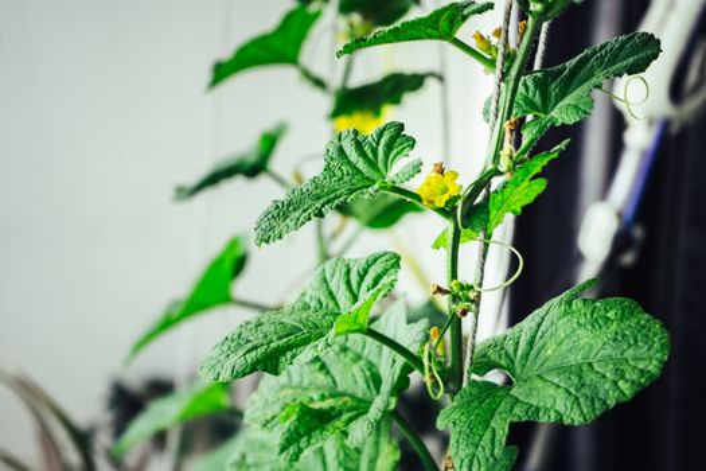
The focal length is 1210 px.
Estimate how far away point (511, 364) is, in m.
0.821
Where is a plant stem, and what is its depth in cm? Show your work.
Pixel: (494, 160)
Opposite edges: (464, 384), (529, 18)
Span in pixels = √((529 − 464)² + (384 − 18)²) = 372 px
Real span ≈ 24.0 cm
Distance from the camera = focal length × real span ÷ span in pixels = 1210 × 24.0 ÷ 372 = 78.1 cm
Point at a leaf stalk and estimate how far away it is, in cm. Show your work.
Pixel: (396, 349)
Opposite edges: (366, 330), (422, 366)
Span in pixels = √((422 − 366)² + (366 − 330)²) = 67 px
Real span ≈ 4.6 cm
Distance from the camera = focal length × real span ÷ span in pixels = 1210 × 4.6 ÷ 67 = 83.1 cm
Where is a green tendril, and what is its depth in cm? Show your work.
Pixel: (432, 374)
Opposite edges: (425, 343), (437, 400)
Span in pixels = √((437 − 425)² + (400 − 343)²) = 58 px
Real span ≈ 4.0 cm
Distance from the camera = focal length × real span ÷ span in pixels = 1210 × 4.0 ÷ 58 = 83.4 cm
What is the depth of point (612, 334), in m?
0.754
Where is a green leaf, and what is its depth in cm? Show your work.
Pixel: (304, 319)
Opposite edges: (206, 378), (398, 260)
Span in pixels = √((398 − 206)² + (378 − 260)²) = 225 px
Real span ≈ 15.4 cm
Distance from the camera = focal length × real span ÷ span in pixels = 1210 × 15.4 ÷ 225 = 82.8 cm
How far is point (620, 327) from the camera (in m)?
0.755
